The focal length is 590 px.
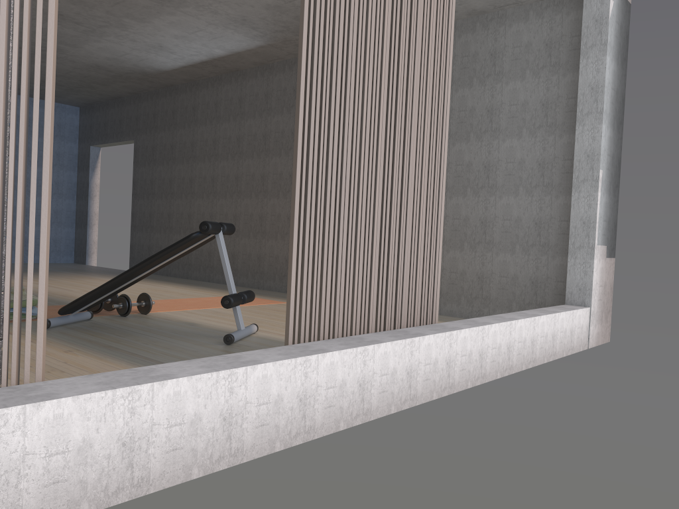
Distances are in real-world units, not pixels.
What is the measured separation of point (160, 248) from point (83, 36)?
126 inches

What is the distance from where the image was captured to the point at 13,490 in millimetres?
1357

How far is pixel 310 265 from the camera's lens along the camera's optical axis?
7.77ft

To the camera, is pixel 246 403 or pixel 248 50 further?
pixel 248 50

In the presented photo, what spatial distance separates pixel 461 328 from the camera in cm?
295

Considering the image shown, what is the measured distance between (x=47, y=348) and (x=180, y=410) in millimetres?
1918

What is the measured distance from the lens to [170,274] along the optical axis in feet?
27.9

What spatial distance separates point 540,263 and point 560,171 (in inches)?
30.7

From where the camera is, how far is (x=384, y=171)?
2721 mm

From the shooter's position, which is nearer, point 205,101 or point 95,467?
point 95,467

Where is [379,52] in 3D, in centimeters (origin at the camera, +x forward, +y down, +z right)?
(263, -90, 18)

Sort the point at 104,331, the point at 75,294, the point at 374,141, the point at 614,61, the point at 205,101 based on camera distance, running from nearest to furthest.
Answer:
the point at 374,141 → the point at 104,331 → the point at 614,61 → the point at 75,294 → the point at 205,101

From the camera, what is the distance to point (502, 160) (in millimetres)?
5170

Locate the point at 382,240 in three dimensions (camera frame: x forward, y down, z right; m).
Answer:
(2.72, -0.06, 0.20)

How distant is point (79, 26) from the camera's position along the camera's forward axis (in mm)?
6162

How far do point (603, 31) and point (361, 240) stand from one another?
9.76ft

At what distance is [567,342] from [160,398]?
3172 mm

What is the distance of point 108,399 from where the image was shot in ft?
4.99

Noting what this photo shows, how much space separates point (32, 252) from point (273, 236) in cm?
554

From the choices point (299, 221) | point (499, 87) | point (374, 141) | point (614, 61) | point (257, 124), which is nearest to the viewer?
point (299, 221)

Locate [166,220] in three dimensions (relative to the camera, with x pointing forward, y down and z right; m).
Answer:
(8.59, -0.50, -2.52)

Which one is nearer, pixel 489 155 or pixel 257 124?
pixel 489 155

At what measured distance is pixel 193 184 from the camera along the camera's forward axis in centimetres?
816
